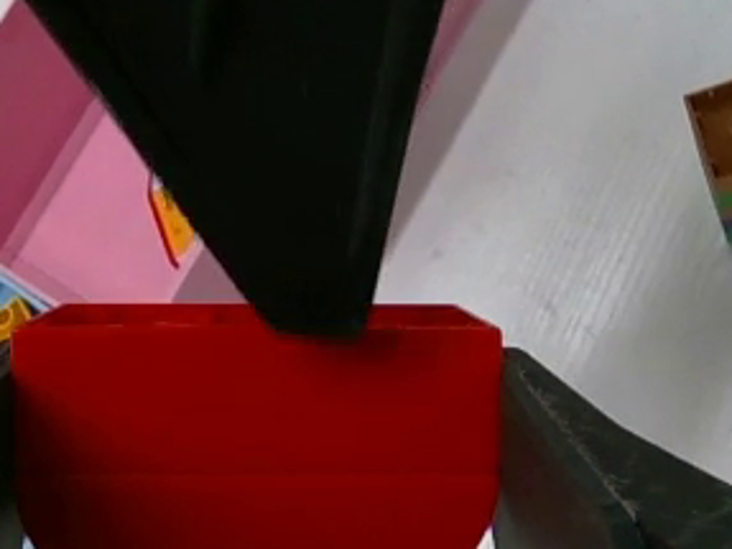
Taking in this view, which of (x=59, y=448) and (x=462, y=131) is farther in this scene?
(x=462, y=131)

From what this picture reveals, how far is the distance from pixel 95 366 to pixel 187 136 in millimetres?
36

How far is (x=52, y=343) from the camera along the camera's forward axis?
0.126 meters

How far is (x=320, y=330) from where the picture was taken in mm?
122

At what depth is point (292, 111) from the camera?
110 millimetres

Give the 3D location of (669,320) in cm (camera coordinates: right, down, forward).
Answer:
(10.1, 1.5, 34.1)

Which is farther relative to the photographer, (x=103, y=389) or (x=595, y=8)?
(x=595, y=8)

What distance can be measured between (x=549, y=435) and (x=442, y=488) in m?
0.026

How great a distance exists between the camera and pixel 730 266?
0.339 m

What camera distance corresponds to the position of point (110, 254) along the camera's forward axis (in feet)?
1.456

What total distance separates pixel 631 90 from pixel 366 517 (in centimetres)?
28.0

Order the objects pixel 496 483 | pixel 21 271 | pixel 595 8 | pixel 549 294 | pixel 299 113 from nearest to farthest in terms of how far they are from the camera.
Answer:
pixel 299 113
pixel 496 483
pixel 549 294
pixel 595 8
pixel 21 271

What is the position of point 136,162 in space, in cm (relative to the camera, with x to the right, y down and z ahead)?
(-10.6, -5.2, 45.7)

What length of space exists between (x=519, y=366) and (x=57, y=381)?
2.37 inches

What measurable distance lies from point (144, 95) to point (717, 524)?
0.225 ft

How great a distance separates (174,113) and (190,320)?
0.119 ft

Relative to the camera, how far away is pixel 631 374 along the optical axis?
0.340 meters

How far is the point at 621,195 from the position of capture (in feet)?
1.190

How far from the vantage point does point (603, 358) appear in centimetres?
34.5

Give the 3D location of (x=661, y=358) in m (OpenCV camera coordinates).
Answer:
(0.097, 0.028, 0.338)

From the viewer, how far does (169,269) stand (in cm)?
42.8

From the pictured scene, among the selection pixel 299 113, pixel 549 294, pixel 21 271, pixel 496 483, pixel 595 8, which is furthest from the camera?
pixel 21 271

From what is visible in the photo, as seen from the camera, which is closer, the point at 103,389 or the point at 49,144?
the point at 103,389
